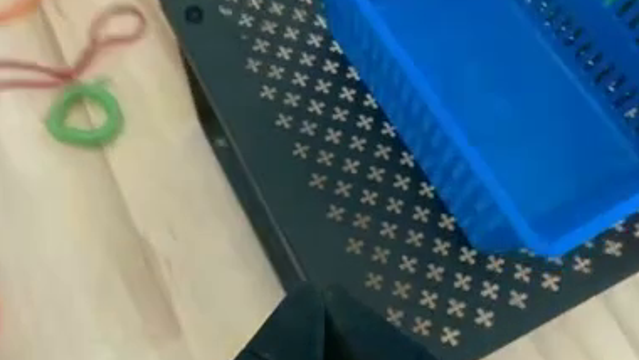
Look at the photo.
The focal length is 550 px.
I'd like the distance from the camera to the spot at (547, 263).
About 22.7 centimetres.
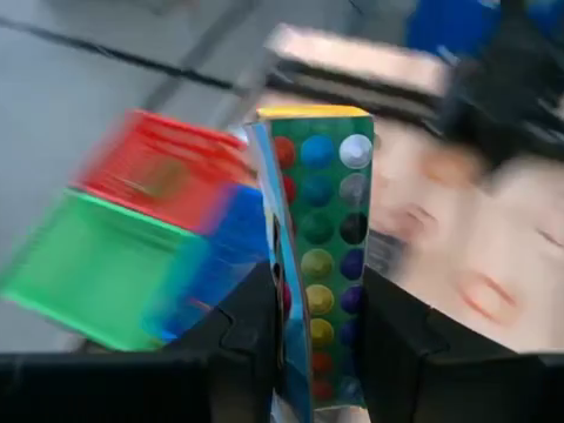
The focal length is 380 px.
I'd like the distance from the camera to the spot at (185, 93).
About 198.8 centimetres.
